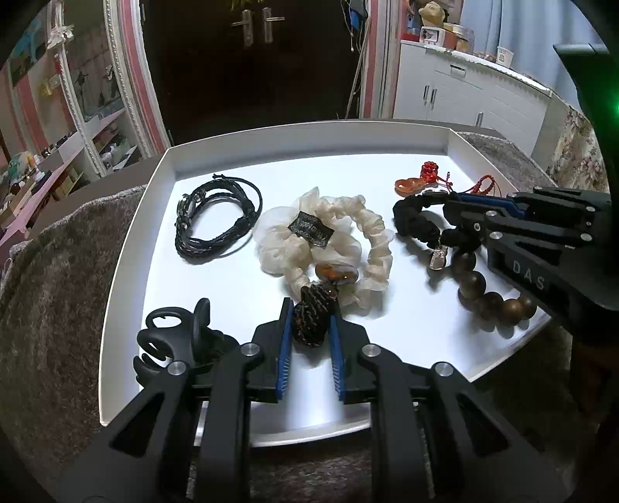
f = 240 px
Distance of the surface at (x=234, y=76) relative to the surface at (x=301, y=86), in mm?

467 millimeters.

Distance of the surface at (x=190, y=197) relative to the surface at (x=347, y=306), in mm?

142 millimeters.

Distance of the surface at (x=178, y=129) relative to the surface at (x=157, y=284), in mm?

1689 millimeters.

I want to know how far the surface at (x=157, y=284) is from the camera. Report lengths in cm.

14.0 centimeters.

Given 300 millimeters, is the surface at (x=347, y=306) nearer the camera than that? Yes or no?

Yes.

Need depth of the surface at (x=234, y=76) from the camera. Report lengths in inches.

47.4 inches.

